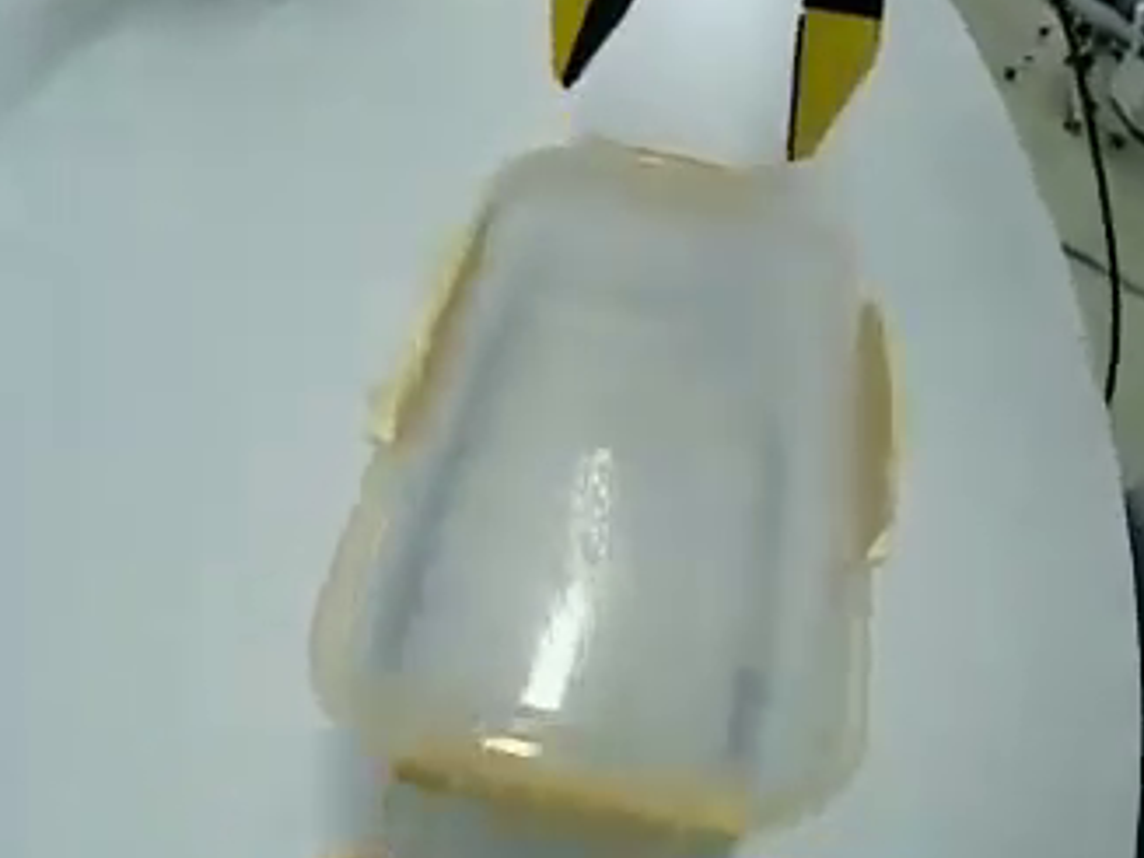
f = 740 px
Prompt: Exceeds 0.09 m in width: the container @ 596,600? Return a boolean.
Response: True

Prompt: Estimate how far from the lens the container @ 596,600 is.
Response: 21.5 cm

